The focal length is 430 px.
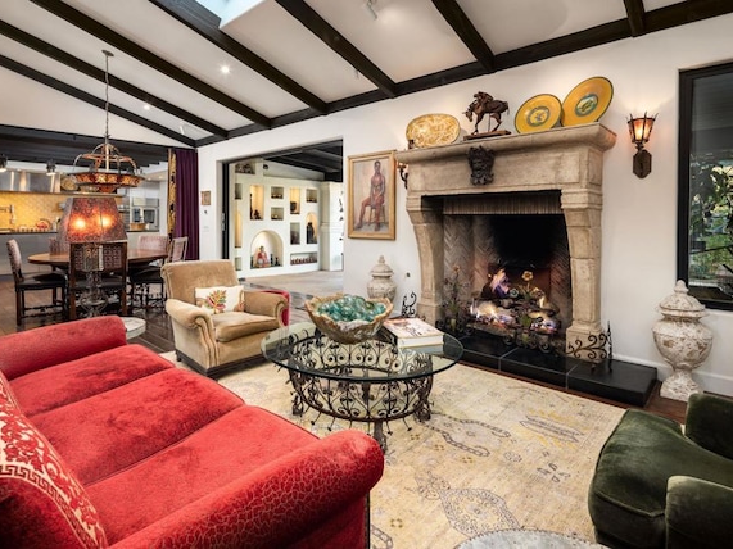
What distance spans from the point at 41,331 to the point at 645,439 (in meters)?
2.94

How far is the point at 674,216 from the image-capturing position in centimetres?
324

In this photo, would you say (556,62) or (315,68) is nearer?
(556,62)

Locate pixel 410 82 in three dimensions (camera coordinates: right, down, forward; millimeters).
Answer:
(488, -2141, 4805)

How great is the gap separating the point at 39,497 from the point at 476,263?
428 centimetres

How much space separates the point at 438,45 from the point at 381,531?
13.5 ft

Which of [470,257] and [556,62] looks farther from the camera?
[470,257]

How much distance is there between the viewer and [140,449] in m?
1.52

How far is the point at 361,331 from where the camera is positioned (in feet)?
7.61

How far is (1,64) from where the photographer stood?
602cm

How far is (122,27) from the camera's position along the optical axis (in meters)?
4.84

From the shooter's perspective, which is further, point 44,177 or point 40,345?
point 44,177

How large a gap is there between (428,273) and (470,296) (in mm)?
524

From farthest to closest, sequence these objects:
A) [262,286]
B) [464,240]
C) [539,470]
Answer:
[262,286] → [464,240] → [539,470]

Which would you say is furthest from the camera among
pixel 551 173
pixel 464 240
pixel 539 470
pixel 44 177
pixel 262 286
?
pixel 44 177

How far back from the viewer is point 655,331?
3127mm

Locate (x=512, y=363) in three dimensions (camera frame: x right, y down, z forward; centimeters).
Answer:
(119, 73, 352)

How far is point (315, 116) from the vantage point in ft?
19.5

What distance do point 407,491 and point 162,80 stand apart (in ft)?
20.4

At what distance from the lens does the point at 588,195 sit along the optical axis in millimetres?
3302

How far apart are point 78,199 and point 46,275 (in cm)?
307

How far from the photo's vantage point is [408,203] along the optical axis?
4.47 meters

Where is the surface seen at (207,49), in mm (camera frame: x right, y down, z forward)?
(-1855, -2626, 5002)
